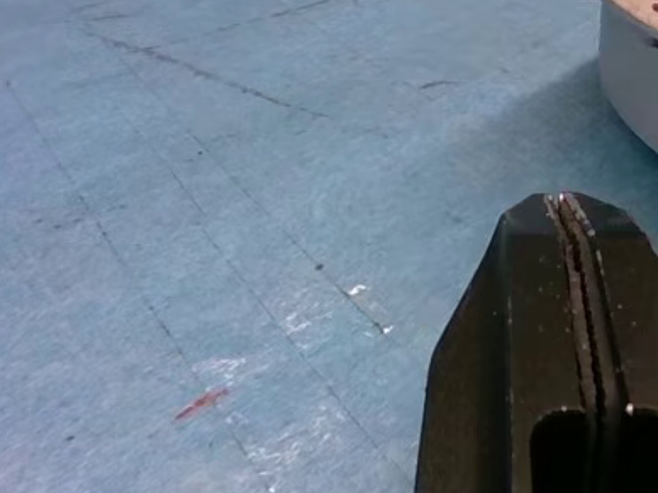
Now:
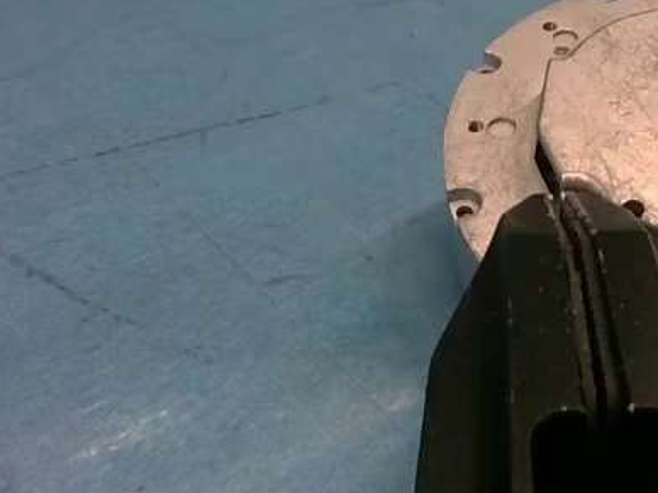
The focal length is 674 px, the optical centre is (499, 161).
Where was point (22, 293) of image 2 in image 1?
[241, 102]
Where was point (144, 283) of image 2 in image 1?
[329, 92]
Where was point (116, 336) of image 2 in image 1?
[314, 124]
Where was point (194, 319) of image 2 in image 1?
[371, 112]
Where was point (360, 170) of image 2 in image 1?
[488, 13]
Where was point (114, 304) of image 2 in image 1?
[309, 105]
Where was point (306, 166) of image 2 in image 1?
[442, 13]
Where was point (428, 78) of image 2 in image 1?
out of view
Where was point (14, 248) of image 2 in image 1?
[229, 75]
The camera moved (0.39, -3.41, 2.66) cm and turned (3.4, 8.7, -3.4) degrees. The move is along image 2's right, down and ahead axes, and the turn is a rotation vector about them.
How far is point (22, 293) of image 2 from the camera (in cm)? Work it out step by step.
Same point in image 1: (241, 102)
Lens distortion: small
Without the rotation = (241, 102) rotated by (-3.4, -8.7, 3.4) degrees = (120, 120)
Disparity in y = 120 - 293 = -173 px
Pixels from centre = 120 - 161 = -41 px
Depth = (focal length * move down - pixels from centre * move ahead) / disparity = (674 * (-3.41) - (-41) * 2.66) / (-173) = (-2298.34 - (-109.06)) / (-173) = -2189.28 / (-173) = 12.7 cm
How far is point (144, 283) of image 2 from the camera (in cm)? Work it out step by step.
Same point in image 1: (329, 92)
Lens distortion: small
Without the rotation = (329, 92) rotated by (-3.4, -8.7, 3.4) degrees = (220, 116)
Disparity in y = 116 - 283 = -167 px
Pixels from centre = 116 - 161 = -45 px
Depth = (focal length * move down - pixels from centre * move ahead) / disparity = (674 * (-3.41) - (-45) * 2.66) / (-167) = (-2298.34 - (-119.7)) / (-167) = -2178.64 / (-167) = 13.0 cm
